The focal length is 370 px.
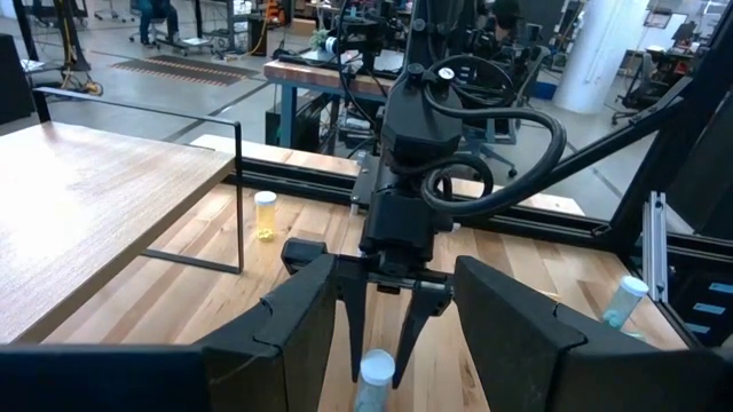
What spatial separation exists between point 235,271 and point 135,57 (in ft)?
16.17

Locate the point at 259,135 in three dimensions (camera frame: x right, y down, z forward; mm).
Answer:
(-828, -555, 2802)

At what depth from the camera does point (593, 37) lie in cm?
408.8

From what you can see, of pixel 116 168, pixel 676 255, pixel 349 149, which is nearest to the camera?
pixel 116 168

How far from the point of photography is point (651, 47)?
4.08 metres

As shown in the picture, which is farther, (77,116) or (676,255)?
(77,116)

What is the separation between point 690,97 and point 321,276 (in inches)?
22.07

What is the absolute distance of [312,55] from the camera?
63.85 inches

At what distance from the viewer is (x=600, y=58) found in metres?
4.16

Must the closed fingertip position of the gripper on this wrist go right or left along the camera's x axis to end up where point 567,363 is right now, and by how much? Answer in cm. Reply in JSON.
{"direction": "right", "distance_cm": 2.1}

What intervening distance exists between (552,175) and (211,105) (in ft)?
10.73

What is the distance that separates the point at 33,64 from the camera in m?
3.10

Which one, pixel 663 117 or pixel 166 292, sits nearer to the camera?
pixel 166 292

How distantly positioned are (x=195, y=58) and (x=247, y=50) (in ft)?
2.35

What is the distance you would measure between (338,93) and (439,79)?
127.2 centimetres

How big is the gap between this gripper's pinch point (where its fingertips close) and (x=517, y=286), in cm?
3.5

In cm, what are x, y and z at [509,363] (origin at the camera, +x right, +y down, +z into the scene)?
(2.9, 3.2, 7.6)

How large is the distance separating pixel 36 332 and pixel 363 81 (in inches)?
54.42

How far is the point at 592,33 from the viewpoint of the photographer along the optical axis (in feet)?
13.40

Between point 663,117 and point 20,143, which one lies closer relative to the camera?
point 20,143

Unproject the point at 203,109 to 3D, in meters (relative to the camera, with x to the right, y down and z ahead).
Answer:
(-1.405, -0.847, 3.132)

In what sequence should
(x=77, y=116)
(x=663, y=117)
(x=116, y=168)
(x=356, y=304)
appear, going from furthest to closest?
(x=77, y=116)
(x=663, y=117)
(x=116, y=168)
(x=356, y=304)

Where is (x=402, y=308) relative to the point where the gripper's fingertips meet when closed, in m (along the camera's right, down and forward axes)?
(0.027, 0.091, 0.299)

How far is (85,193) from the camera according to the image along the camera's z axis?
0.861ft

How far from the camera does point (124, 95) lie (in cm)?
320.0

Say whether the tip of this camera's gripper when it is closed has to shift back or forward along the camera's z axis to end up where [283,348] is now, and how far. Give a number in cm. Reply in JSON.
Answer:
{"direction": "back", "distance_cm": 5.2}

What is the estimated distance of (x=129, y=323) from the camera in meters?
0.34
